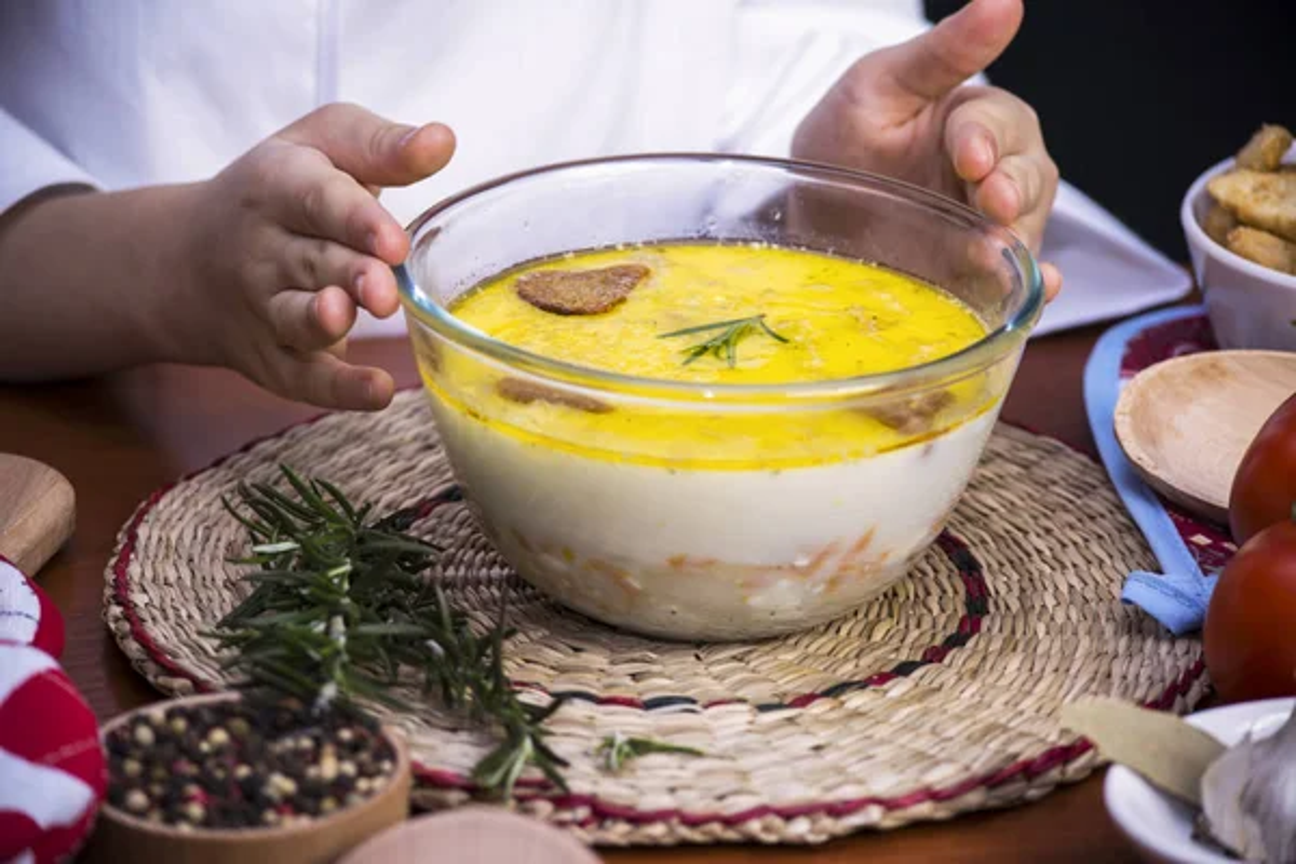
How far is the bowl rim seen at x=737, y=392 from where the picture was taken?
It's roughly 75.2 centimetres from the lens.
Quick one: depth of the blue ribbon on placemat seen at x=1137, y=497?
The camera is 93.4 centimetres from the blue ribbon on placemat seen at x=1137, y=497.
The clear glass bowl of soup seen at x=713, y=379 is how far from the camera?
Maybe 81.0 centimetres.
Give me the range from the camera to the woven straw placemat seen at x=746, y=705.
About 79.4 centimetres from the camera.
Depth reading at the rosemary sprig on soup seen at x=722, y=338?
It's 83.4 centimetres away.
The point at x=154, y=5 vs the point at x=234, y=718: is the first one nearer the camera?
no
